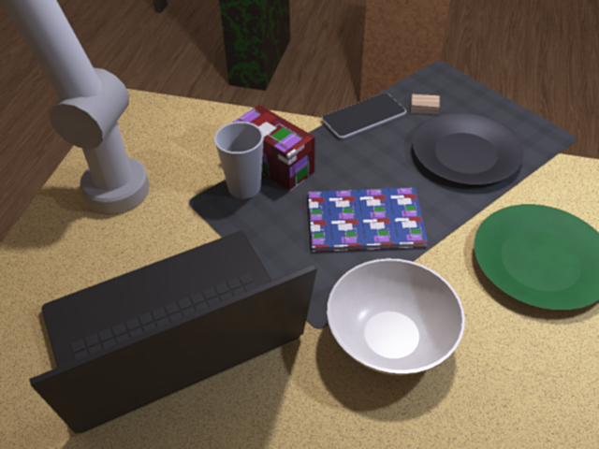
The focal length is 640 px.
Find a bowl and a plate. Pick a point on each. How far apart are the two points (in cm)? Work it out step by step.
Bowl: pixel (395, 316), depth ≈ 89.5 cm
Plate: pixel (468, 148), depth ≈ 112.8 cm
Gap in the image plane ≈ 31.2 cm
Depth gap = 112.8 − 89.5 = 23.3 cm
Distance = √(gap in the image plane² + depth gap²) = √(31.2² + 23.3²) = 38.9 cm
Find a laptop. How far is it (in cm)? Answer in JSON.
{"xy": [174, 343], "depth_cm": 69.4}
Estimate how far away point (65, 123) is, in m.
0.920
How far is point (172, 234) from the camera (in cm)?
101.1
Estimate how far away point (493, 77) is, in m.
2.715
